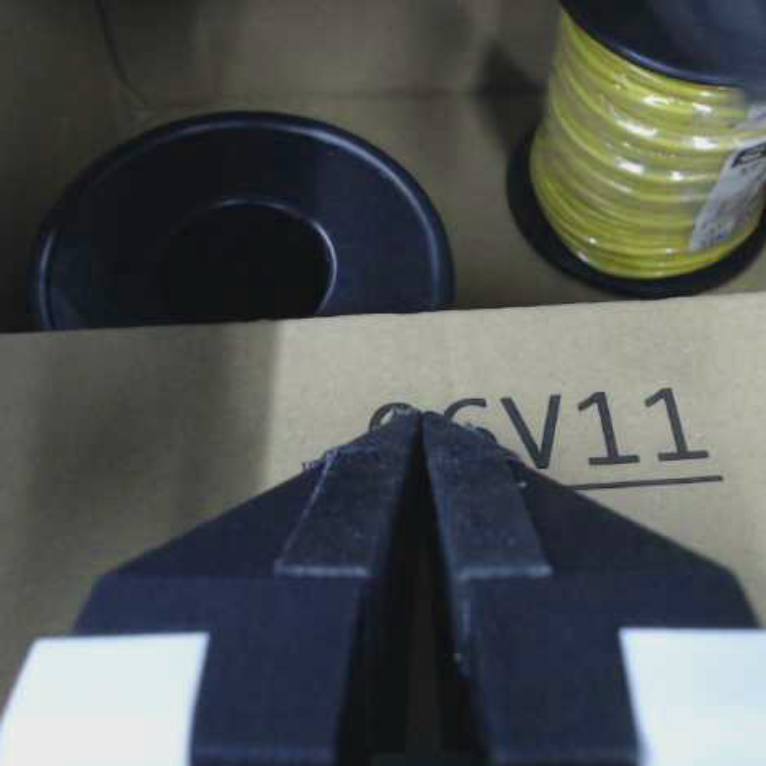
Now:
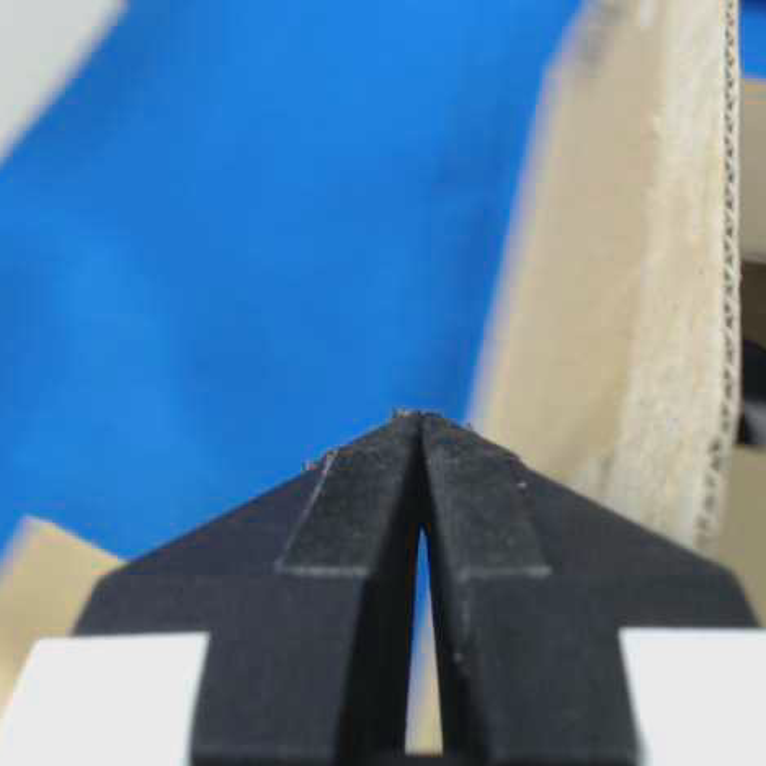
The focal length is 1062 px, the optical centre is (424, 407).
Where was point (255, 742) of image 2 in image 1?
on the gripper
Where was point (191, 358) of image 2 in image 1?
out of view
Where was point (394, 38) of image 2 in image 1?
out of view
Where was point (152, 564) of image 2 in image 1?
on the gripper
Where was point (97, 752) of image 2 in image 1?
on the gripper
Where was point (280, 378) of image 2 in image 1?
out of view
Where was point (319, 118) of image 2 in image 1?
out of view
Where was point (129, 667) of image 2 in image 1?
on the gripper
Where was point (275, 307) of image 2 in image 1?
out of view
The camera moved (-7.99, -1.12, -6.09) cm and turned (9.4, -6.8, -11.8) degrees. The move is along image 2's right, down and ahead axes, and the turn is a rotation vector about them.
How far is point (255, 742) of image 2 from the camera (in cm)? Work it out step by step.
Same point in image 1: it moves with the camera, so can't triangulate
Estimated depth ≈ 7.7 cm
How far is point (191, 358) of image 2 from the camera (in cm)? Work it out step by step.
Same point in image 1: out of view, so can't triangulate
Estimated depth ≈ 39.2 cm
